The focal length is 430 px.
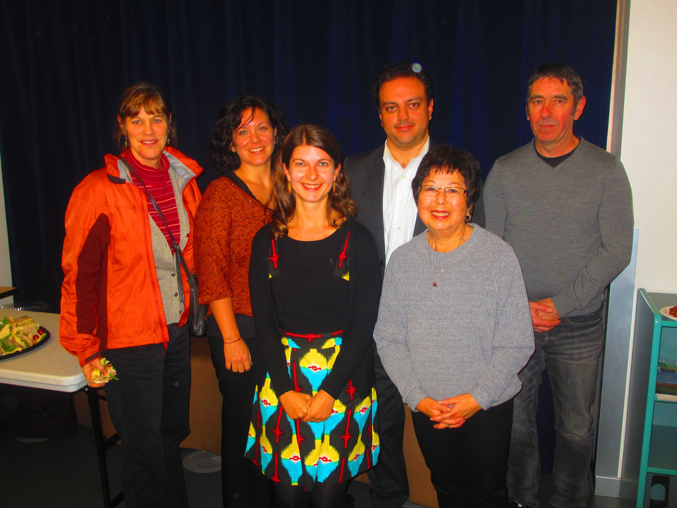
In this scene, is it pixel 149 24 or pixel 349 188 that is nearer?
pixel 349 188

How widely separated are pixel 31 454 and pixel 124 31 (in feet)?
9.21

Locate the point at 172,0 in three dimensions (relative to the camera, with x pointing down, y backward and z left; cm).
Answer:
(-167, -280, 109)

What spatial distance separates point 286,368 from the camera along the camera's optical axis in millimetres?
1442

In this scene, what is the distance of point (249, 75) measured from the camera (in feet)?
8.98

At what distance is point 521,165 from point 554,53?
0.72 metres

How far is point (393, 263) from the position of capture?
1.47 meters

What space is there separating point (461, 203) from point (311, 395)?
794 mm

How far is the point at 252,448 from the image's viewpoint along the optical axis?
150cm

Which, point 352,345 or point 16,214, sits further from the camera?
point 16,214

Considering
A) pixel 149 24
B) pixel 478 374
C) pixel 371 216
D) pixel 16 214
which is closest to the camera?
pixel 478 374

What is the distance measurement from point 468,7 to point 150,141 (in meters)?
1.69

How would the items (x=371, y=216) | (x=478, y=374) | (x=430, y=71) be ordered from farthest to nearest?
(x=430, y=71), (x=371, y=216), (x=478, y=374)

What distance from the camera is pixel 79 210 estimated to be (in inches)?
59.6

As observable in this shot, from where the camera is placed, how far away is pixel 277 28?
2555 millimetres

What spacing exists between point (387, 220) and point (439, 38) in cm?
113

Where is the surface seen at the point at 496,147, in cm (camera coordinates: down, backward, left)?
(-56, -225, -84)

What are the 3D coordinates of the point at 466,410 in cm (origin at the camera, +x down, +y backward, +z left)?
(49, -134, -40)

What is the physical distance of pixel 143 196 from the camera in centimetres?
162

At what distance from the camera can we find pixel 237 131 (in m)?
1.72

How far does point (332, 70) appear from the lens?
248 centimetres

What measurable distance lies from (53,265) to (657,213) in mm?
4149

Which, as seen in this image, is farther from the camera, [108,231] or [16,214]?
[16,214]
